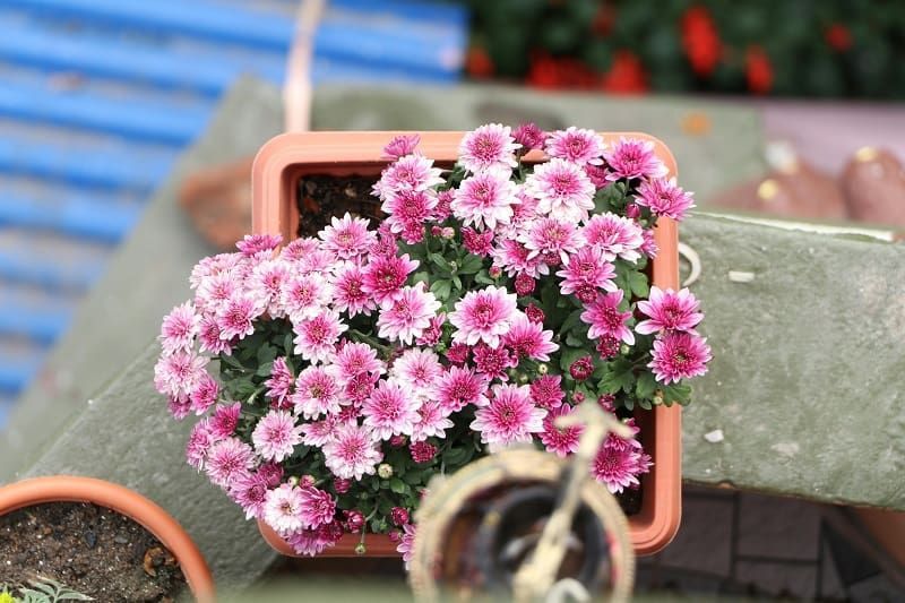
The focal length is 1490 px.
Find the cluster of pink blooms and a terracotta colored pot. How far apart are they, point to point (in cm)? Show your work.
Cluster of pink blooms: at (425, 328), depth ≈ 93.3 cm
Terracotta colored pot: at (445, 149), depth ≈ 102.0 cm
Difference in the image plane ≈ 12.1 cm
Depth difference = 102.0 - 93.3 = 8.7 cm
Distance = sqrt(difference in the image plane^2 + depth difference^2) = sqrt(12.1^2 + 8.7^2) = 14.9 cm
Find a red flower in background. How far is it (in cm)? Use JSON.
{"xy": [700, 41], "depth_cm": 168.2}
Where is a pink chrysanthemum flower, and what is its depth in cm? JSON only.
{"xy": [508, 416], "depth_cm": 91.3}
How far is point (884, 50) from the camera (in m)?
1.724
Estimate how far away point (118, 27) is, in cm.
159.2
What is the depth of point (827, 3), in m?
1.723
